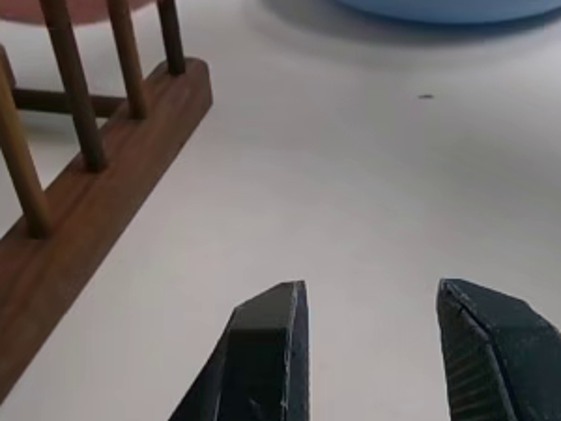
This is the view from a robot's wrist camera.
Is the spot at pixel [548, 188] more than 50 centimeters from where the picture was taken?
1: Yes
2: No
Answer: 2
Need the closer of the spot at pixel [217, 249] and the spot at pixel [92, 358] to the camera.
1: the spot at pixel [217, 249]
2: the spot at pixel [92, 358]
Answer: 2
The spot at pixel [475, 124] and the spot at pixel [330, 242]: which is further from the camera?
1: the spot at pixel [475, 124]
2: the spot at pixel [330, 242]
Answer: 1
Quick one: depth of the spot at pixel [406, 68]?
1: 61.0 centimeters
2: 35.4 centimeters
Answer: 2
Distance of the spot at pixel [66, 352] from the lens?
1: 45.8 centimeters
2: 22.3 centimeters
Answer: 2
